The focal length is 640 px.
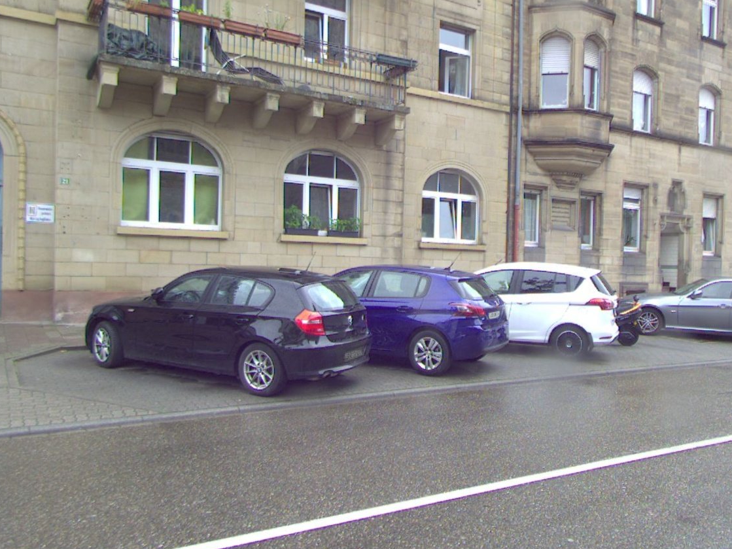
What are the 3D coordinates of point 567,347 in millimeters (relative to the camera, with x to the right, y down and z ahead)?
(3628, 1252, 11467)

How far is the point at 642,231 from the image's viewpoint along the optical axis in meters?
20.9

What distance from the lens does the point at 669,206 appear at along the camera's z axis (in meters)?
22.0

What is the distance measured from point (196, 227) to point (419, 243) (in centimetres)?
579

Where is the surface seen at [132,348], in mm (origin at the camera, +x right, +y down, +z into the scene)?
(-3049, 930, 8552)

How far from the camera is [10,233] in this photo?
11.9m

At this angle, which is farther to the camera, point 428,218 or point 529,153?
point 529,153

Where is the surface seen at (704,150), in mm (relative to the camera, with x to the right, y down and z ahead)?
(11987, -4238, 22386)

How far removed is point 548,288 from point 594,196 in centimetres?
1003

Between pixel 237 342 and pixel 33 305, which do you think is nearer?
pixel 237 342

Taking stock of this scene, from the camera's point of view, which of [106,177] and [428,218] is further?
[428,218]

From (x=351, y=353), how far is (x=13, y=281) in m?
7.47

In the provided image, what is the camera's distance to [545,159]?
59.7 feet

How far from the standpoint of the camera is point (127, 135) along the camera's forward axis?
12.7 meters

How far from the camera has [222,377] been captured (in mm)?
8192

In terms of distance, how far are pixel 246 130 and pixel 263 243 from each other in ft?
7.60

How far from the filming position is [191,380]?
26.3 feet

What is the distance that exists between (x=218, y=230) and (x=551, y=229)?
10.1 metres

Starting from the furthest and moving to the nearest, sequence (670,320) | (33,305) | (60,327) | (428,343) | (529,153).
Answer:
1. (529,153)
2. (670,320)
3. (33,305)
4. (60,327)
5. (428,343)

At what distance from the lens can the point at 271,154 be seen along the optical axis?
14.0 m

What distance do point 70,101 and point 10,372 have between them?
5929mm

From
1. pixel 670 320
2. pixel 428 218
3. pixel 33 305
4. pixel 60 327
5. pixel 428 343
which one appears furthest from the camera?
pixel 428 218

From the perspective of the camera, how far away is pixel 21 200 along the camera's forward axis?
39.4ft
